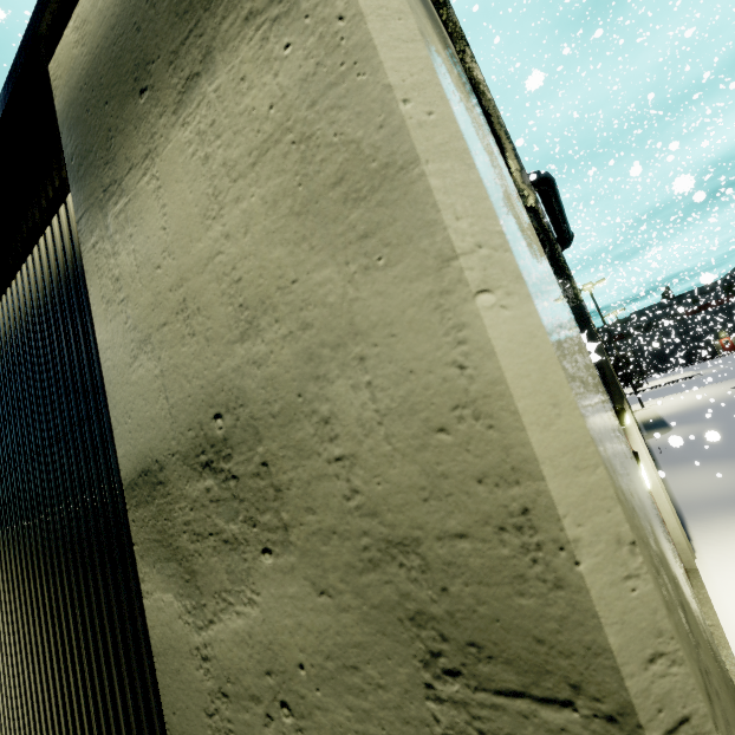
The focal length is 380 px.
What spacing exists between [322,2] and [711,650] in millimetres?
1351

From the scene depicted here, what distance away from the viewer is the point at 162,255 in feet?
2.58

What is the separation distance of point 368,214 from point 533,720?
2.02 feet

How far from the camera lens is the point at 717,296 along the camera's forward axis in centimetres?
6076

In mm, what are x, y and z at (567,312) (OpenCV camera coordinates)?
(558, -153, 1053)

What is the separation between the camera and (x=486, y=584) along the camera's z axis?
43 cm

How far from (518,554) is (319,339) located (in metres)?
0.37

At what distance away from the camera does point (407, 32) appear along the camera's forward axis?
519mm

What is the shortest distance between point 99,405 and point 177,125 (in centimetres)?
110

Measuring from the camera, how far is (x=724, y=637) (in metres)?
4.79

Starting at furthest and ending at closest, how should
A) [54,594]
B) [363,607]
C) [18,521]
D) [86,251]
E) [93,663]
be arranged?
[18,521]
[54,594]
[93,663]
[86,251]
[363,607]

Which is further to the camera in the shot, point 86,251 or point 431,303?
point 86,251

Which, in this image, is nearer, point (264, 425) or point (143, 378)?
point (264, 425)

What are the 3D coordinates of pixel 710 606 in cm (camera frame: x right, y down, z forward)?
(492, 343, 541)

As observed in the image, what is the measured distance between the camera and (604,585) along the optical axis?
376 mm

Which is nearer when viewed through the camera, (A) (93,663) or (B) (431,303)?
(B) (431,303)

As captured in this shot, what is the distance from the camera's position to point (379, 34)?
0.51 metres

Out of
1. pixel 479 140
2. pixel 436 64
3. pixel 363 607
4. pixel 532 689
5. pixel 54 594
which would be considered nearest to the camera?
pixel 532 689

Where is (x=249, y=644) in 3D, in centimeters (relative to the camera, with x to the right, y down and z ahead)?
(-20, 47, 64)

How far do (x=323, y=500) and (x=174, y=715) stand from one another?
0.65m

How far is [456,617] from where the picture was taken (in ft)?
1.46

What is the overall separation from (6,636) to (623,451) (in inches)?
119

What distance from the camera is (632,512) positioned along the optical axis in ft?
1.59
